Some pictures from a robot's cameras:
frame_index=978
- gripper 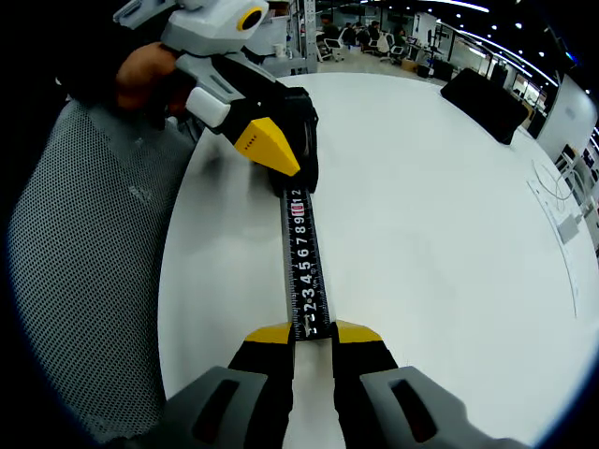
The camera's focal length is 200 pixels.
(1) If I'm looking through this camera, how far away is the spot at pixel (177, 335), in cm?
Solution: About 12 centimetres.
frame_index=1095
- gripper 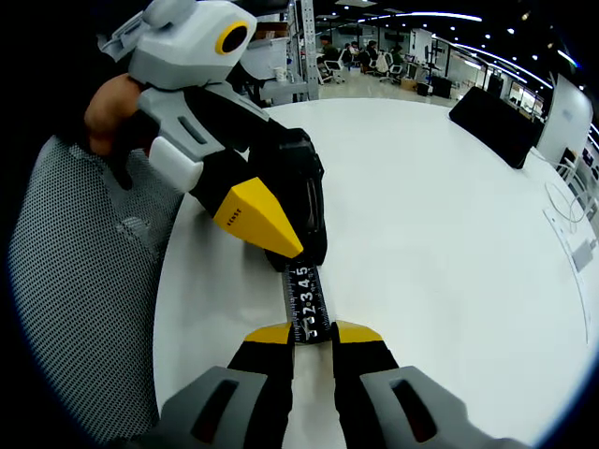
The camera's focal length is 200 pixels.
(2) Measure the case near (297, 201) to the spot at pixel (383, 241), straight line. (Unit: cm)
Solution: About 9 centimetres.
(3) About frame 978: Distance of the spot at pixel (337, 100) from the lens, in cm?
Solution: About 29 centimetres.
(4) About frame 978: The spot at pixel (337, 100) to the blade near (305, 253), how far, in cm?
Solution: About 29 centimetres.
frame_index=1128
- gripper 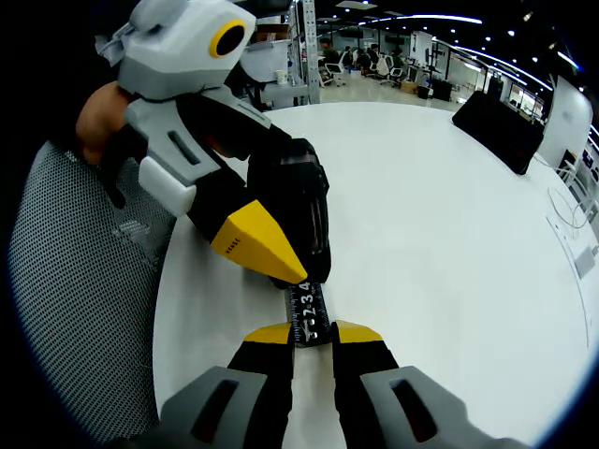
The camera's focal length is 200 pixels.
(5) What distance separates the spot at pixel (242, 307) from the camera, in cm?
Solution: About 14 centimetres.
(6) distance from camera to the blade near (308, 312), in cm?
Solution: About 12 centimetres.
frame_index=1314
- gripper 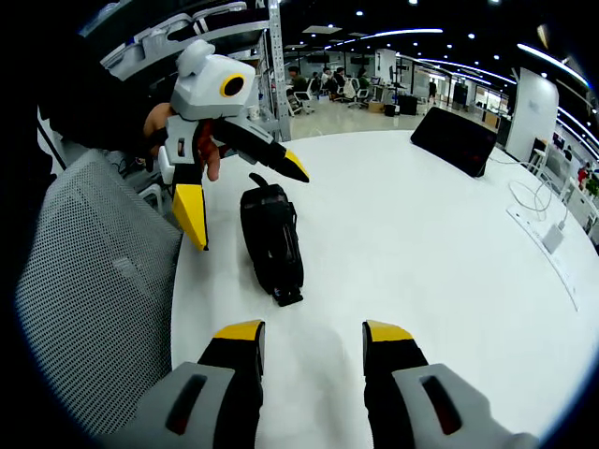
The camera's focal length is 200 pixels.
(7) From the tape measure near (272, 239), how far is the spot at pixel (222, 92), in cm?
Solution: About 15 centimetres.
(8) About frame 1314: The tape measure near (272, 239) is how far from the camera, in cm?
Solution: About 16 centimetres.
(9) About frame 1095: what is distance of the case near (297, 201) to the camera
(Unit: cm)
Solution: About 11 centimetres.
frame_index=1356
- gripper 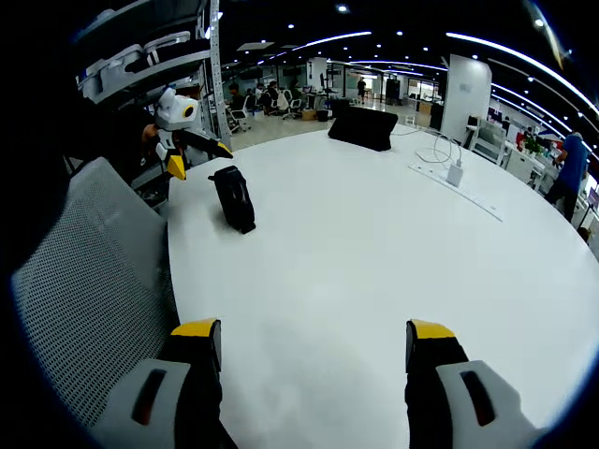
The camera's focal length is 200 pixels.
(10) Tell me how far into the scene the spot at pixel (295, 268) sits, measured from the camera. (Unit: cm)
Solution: About 24 centimetres.
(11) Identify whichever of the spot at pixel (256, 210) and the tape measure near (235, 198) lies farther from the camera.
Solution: The spot at pixel (256, 210).
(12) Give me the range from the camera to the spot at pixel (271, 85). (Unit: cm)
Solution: About 428 centimetres.
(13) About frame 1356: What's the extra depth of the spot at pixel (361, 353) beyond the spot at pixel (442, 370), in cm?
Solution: About 11 centimetres.
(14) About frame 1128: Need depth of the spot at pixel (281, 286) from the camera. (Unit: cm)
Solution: About 13 centimetres.
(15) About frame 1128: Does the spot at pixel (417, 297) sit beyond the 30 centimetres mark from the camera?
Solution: No.
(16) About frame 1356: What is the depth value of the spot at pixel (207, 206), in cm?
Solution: About 36 centimetres.
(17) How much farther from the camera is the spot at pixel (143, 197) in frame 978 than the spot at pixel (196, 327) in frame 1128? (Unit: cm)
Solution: 4 centimetres.
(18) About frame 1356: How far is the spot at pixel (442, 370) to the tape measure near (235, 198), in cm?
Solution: About 30 centimetres.
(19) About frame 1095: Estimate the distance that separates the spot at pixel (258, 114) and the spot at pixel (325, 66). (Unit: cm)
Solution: About 427 centimetres.
